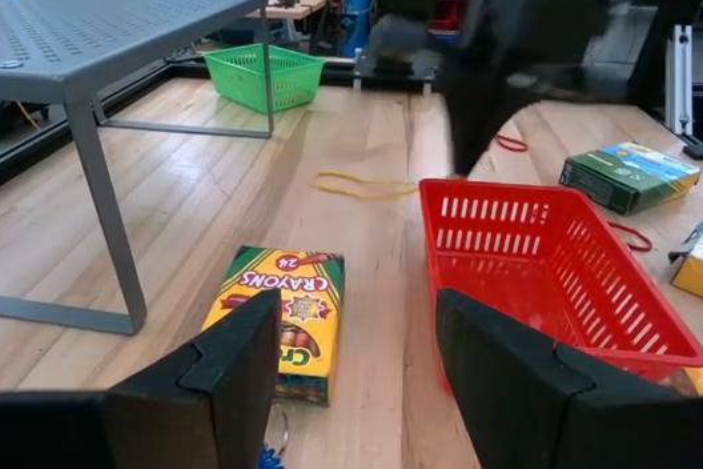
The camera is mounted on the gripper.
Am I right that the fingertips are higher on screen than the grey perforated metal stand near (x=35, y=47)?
No.
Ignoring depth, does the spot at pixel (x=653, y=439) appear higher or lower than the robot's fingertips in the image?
Lower.
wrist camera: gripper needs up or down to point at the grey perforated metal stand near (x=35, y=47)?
up
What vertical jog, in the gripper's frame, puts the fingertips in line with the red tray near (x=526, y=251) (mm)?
65 down
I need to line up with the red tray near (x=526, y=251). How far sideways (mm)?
142 to the right
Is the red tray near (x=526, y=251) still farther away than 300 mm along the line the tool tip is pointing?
No.
